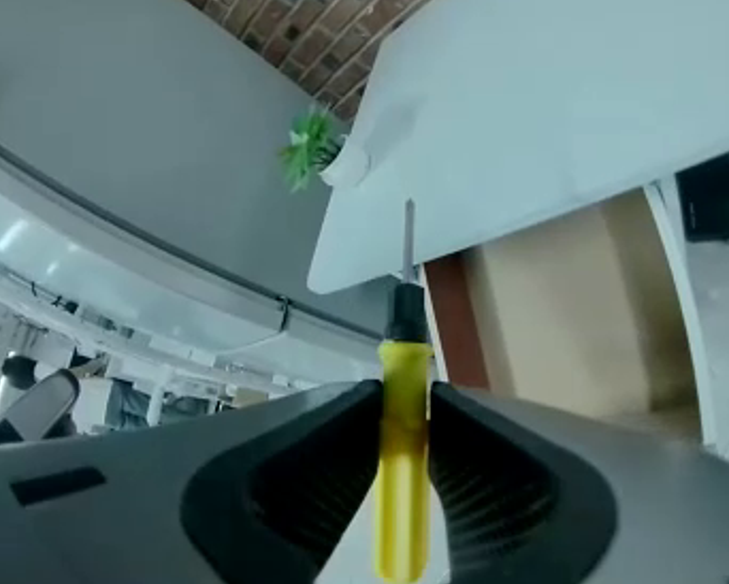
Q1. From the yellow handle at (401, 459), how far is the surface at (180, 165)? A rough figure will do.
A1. Approximately 0.51 meters

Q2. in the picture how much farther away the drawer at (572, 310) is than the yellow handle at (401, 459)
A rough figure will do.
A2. Approximately 0.25 meters

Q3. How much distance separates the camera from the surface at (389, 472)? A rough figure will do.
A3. Approximately 0.12 meters

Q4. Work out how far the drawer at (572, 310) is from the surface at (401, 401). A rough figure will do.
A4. Approximately 0.35 meters

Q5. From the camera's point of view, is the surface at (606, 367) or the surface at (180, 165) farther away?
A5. The surface at (180, 165)

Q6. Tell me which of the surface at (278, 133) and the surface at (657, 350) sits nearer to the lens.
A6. The surface at (657, 350)

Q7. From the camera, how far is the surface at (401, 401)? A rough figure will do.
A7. Approximately 0.11 meters

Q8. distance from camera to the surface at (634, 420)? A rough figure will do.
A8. Approximately 0.32 meters

